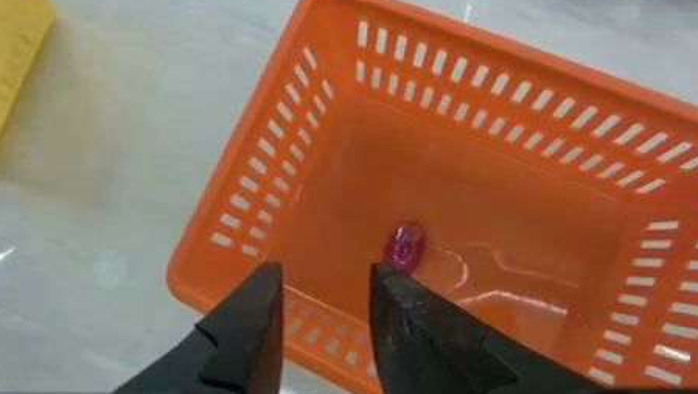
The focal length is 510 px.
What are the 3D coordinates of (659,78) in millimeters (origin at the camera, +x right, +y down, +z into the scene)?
(122, -47, 216)

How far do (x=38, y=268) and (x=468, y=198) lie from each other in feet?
0.615

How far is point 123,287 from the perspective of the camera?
207 mm

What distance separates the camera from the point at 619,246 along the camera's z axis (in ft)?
0.658

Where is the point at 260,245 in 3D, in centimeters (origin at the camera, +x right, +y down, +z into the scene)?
(-3.5, 1.9, 19.3)

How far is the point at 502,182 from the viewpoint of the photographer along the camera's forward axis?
0.681 ft

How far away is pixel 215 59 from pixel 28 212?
11.0 cm

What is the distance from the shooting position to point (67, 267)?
0.685 feet

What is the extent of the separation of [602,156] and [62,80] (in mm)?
228

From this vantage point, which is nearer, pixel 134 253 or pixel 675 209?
pixel 675 209

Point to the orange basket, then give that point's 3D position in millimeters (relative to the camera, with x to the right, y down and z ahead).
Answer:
(666,162), at (101, -11, 176)

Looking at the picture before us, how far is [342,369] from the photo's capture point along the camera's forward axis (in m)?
0.146

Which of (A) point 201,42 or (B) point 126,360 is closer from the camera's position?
(B) point 126,360

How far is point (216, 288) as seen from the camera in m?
0.159

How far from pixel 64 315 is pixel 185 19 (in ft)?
0.470

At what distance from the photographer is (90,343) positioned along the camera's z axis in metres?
0.203

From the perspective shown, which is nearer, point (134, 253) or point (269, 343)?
point (269, 343)

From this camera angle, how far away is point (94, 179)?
21.5 cm
